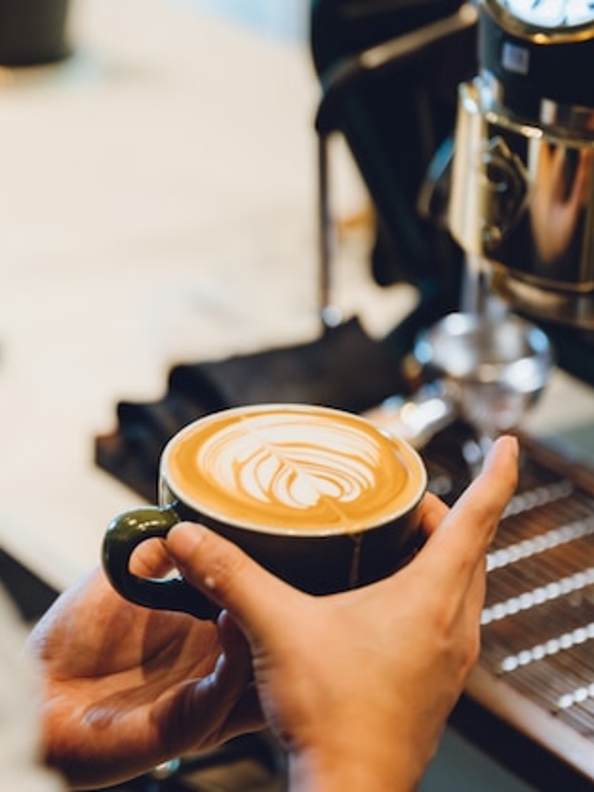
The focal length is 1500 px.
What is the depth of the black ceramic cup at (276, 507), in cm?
78.3
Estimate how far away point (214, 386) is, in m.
1.26
